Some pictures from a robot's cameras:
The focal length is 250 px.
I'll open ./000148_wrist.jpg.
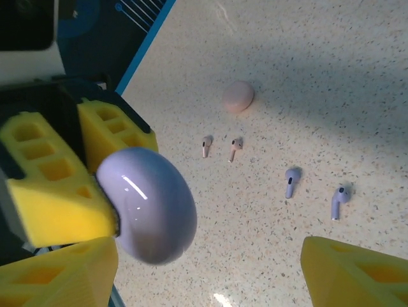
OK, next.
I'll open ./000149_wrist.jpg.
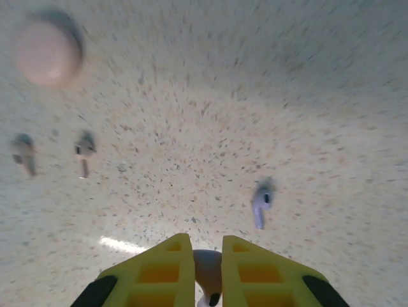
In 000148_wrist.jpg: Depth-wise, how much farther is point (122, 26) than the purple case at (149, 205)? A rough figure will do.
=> Close to 23 inches.
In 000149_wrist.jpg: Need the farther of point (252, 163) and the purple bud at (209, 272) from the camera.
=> It's point (252, 163).
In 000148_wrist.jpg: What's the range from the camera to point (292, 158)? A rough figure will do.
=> About 12 inches from the camera.
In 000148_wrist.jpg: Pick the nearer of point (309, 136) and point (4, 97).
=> Point (4, 97), by the look of it.
